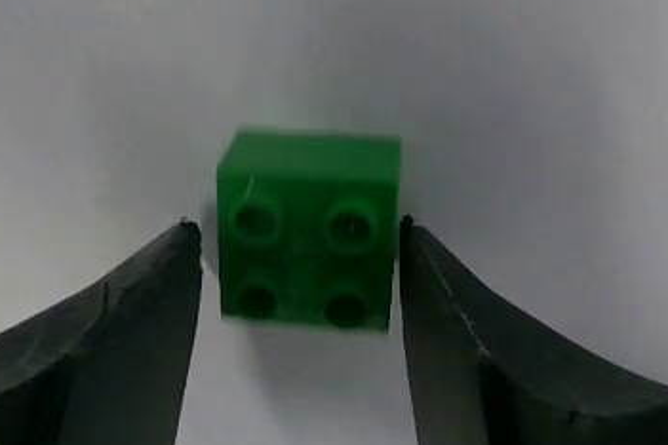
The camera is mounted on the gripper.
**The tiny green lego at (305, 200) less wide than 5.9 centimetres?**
Yes.

